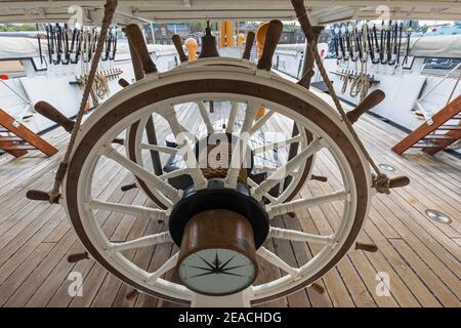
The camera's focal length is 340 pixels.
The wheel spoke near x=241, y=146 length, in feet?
1.3
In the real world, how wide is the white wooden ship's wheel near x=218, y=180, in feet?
5.5
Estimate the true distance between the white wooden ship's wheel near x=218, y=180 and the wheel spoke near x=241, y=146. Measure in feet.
0.7
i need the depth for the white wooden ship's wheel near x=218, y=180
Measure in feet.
5.4
